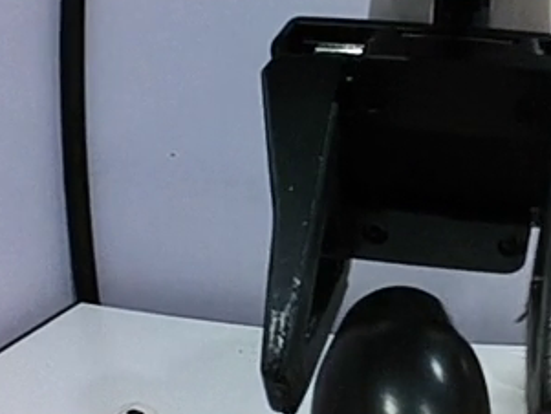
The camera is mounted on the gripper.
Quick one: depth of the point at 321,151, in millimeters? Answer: About 142 mm.
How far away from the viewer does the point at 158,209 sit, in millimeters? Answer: Roughly 965 mm.
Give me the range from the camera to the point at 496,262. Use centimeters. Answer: 17 cm from the camera.
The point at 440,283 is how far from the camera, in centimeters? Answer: 84 cm or so.
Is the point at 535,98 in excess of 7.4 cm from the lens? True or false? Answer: true
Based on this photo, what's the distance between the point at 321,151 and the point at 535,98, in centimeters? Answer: roughly 6 cm
